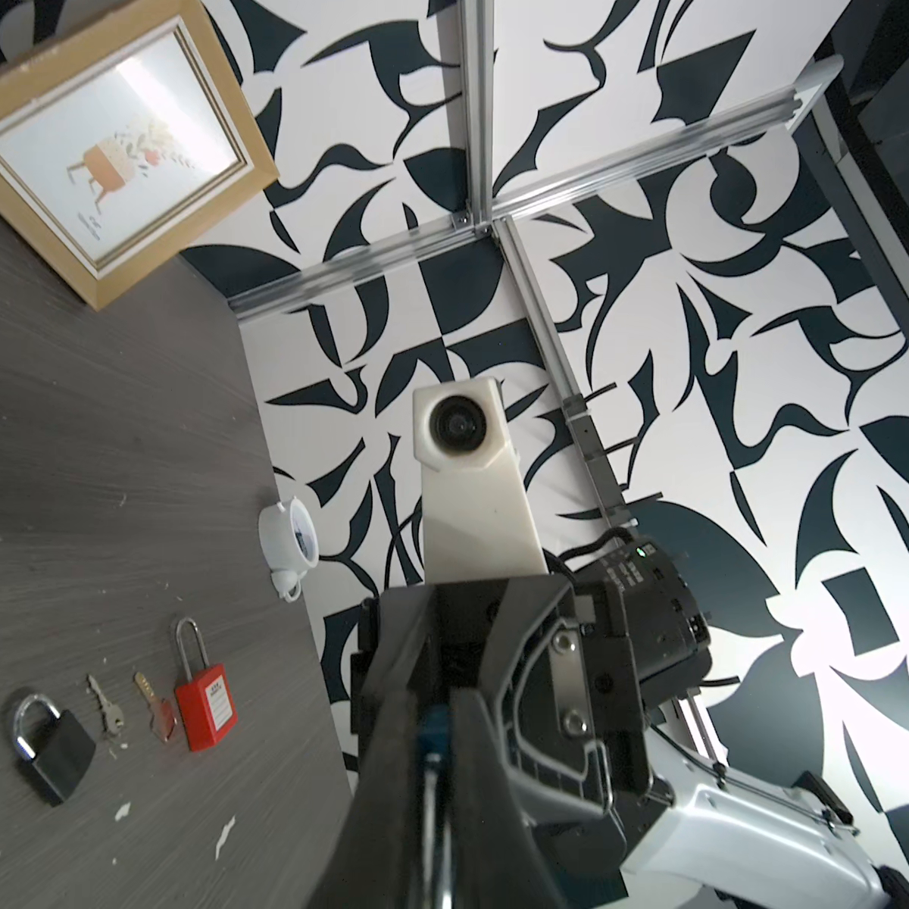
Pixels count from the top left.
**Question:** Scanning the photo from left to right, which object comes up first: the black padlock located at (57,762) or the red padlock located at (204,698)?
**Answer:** the black padlock

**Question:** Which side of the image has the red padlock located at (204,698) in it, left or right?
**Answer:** left

